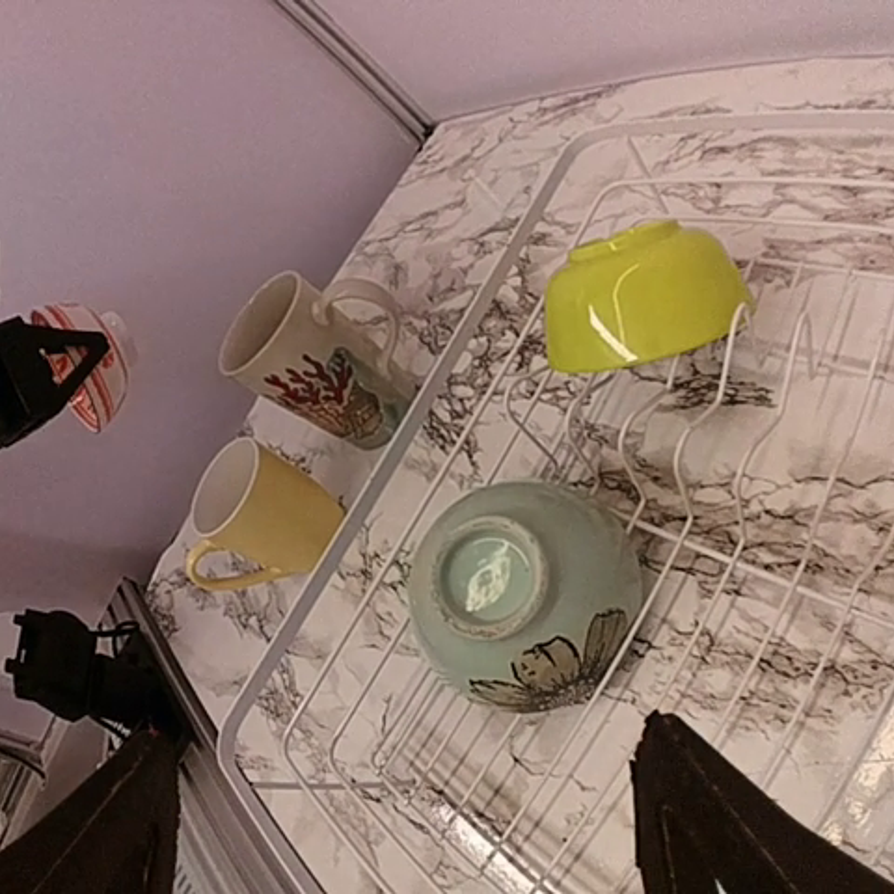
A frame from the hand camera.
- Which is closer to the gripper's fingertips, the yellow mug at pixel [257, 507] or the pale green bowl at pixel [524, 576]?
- the pale green bowl
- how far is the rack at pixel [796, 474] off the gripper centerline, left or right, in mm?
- right by 199 mm
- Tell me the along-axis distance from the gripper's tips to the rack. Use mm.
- approx. 179 mm
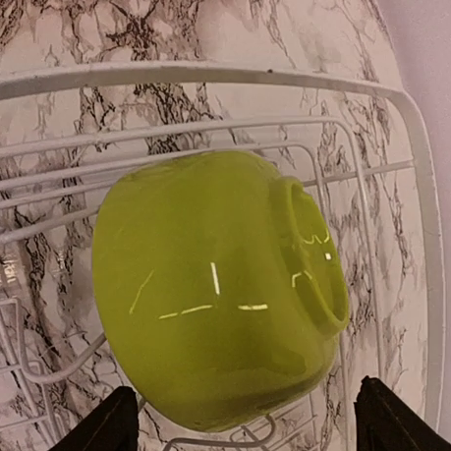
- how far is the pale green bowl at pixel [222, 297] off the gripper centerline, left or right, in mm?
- left by 6 mm
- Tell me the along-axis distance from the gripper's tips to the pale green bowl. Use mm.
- approx. 9 mm
